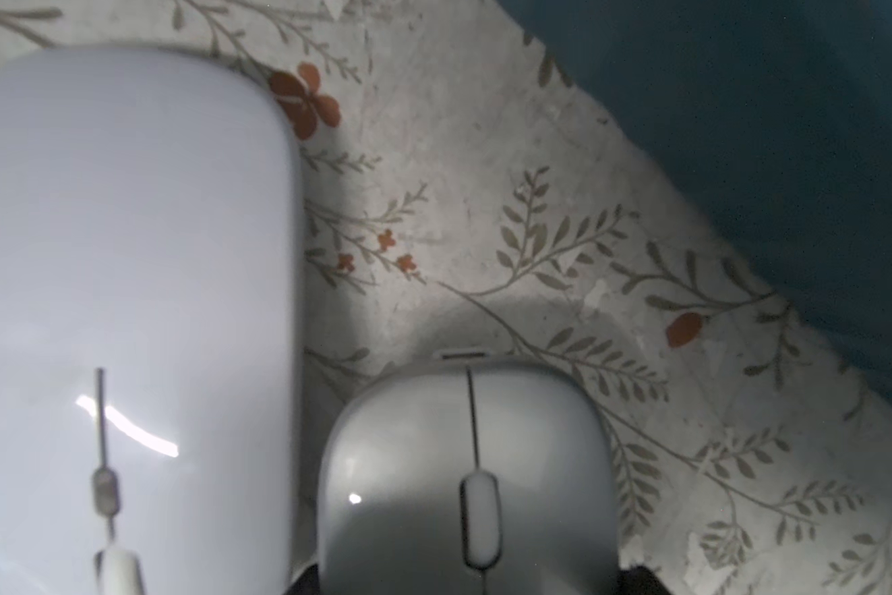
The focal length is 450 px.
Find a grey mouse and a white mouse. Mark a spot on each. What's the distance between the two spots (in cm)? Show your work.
Grey mouse: pixel (469, 562), depth: about 8.0 cm
White mouse: pixel (114, 247), depth: about 7.9 cm
Difference in the image plane: about 8.1 cm
Depth difference = 8.0 - 7.9 = 0.1 cm
Straight-line distance = sqrt(difference in the image plane^2 + depth difference^2) = sqrt(8.1^2 + 0.1^2) = 8.1 cm
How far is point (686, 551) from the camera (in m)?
0.123
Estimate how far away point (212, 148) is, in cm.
8.4
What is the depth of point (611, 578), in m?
0.085
